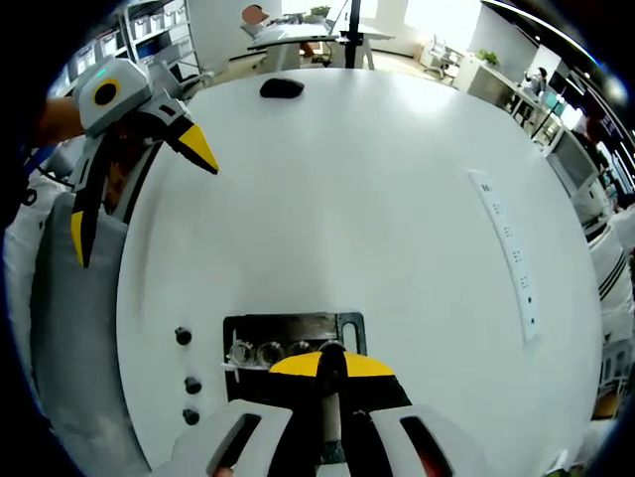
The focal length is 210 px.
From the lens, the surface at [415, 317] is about 20.0 cm away.
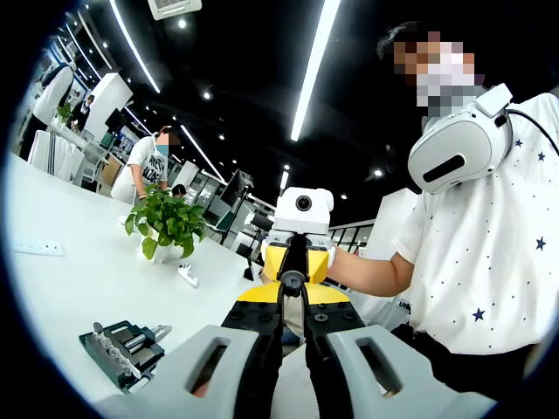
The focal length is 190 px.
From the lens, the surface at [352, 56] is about 141.5 cm away.
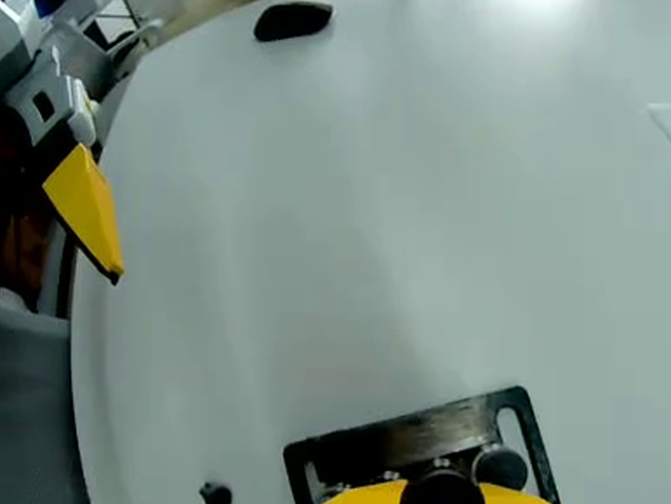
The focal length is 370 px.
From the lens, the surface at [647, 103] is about 25.0 cm away.
